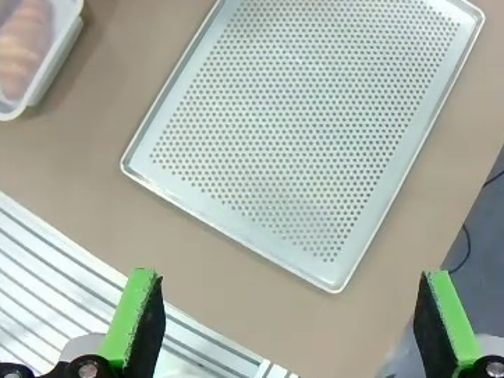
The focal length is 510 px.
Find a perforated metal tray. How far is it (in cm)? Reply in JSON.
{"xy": [305, 95], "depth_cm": 61.0}
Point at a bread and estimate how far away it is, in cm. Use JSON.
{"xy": [21, 36], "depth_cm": 57.4}
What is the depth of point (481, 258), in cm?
149.0
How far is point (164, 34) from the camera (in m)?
0.614
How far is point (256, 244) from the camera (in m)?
0.590
